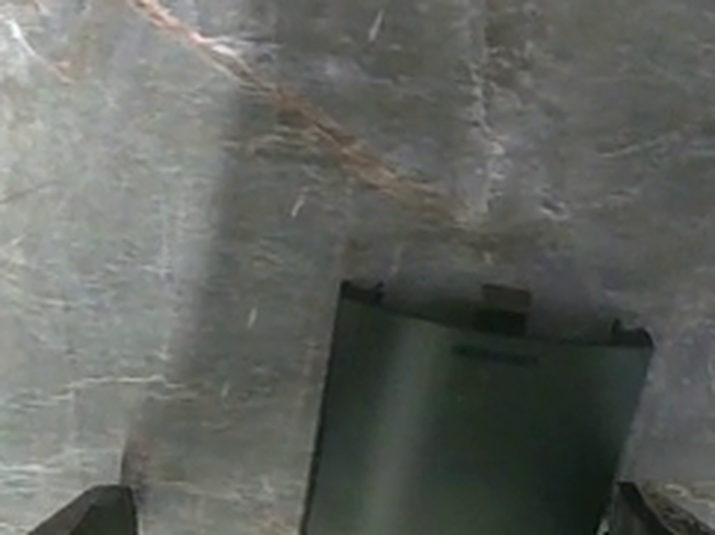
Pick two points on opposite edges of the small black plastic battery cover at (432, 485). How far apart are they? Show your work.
Actual size ≈ 3.8 cm
Endpoints: (311, 465), (600, 513)
Size in pixels = √((600 − 311)² + (513 − 465)²) = 293 px
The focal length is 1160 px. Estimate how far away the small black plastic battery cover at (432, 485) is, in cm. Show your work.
Depth = focal length × actual size ÷ size in pixels = 1160 × 3.8 ÷ 293 = 15.0 cm
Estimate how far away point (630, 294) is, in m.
0.140
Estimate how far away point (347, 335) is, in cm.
13.9
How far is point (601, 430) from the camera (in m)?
0.144
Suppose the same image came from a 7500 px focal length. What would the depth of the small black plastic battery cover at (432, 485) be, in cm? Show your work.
Depth = focal length × actual size ÷ size in pixels = 7500 × 3.8 ÷ 293 = 97.3 cm
